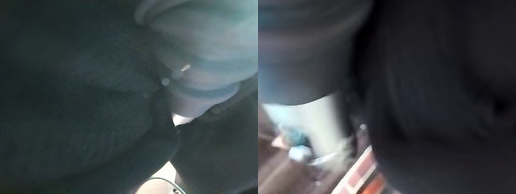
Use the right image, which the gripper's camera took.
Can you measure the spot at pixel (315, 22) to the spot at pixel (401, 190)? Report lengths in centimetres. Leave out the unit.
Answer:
5.4
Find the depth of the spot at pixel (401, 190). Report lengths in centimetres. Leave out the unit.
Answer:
7.6
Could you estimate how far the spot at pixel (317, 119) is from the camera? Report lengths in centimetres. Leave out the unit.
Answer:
7.7
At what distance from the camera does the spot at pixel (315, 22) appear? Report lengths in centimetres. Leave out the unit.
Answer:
5.0
